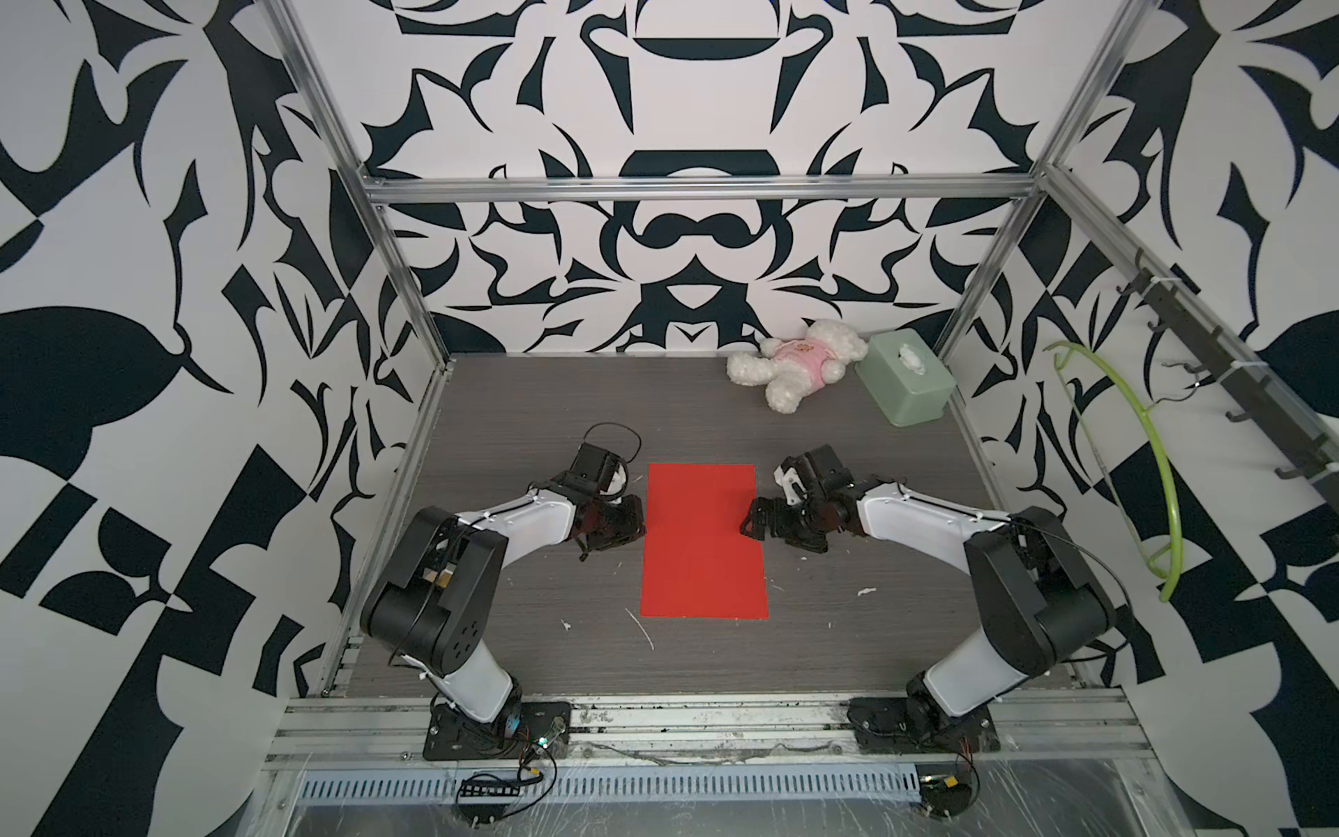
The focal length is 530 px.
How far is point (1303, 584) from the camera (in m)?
0.561
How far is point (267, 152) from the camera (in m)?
0.738
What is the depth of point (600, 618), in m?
0.859
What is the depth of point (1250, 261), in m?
0.612
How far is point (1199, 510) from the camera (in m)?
0.665
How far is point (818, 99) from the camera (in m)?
0.841
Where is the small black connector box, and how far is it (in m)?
(940, 792), 0.730 m
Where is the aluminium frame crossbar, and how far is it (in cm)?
(1009, 186), 94.5 cm
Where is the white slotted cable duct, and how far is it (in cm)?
(630, 785), 71.7 cm
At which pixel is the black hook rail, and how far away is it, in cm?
(1191, 335), 65.5 cm
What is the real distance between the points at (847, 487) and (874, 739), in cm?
36.2
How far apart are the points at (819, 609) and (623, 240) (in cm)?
76.0
